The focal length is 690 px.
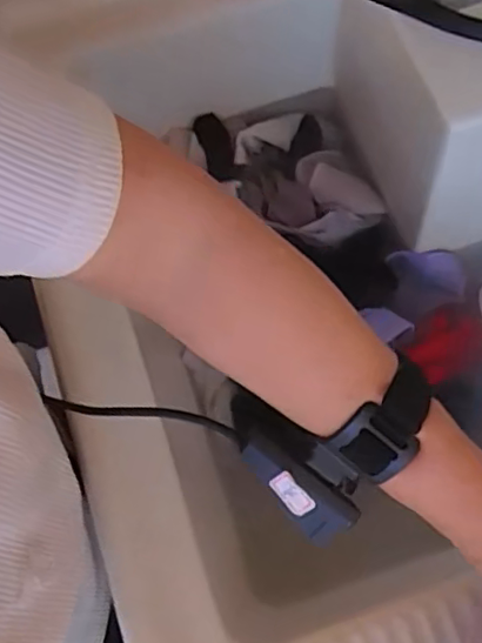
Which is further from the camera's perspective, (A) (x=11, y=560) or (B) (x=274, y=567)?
(B) (x=274, y=567)

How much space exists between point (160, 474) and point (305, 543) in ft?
0.479

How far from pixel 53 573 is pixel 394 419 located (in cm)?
17.8

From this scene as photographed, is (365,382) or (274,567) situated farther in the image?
(274,567)

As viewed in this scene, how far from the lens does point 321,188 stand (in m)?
0.583

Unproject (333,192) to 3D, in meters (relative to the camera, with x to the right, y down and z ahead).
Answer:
(0.078, -0.107, 0.580)

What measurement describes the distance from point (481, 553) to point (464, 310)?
264 mm

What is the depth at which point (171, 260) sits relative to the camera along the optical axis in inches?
11.40

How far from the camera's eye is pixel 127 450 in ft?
1.358

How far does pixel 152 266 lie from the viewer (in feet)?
0.959

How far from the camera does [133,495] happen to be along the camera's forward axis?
41.1 centimetres

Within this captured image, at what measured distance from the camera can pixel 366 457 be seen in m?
0.314

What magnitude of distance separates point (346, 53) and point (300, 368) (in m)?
0.352

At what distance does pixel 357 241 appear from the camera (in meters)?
0.572

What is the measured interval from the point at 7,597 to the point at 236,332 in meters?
0.146

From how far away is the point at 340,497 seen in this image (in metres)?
0.337

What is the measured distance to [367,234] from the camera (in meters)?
0.572

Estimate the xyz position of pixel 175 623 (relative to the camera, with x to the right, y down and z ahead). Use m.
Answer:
(-0.038, 0.176, 0.394)

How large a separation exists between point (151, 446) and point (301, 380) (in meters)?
0.150

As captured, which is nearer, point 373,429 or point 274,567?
point 373,429

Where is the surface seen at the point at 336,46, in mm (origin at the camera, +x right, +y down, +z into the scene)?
(78, -219, 562)
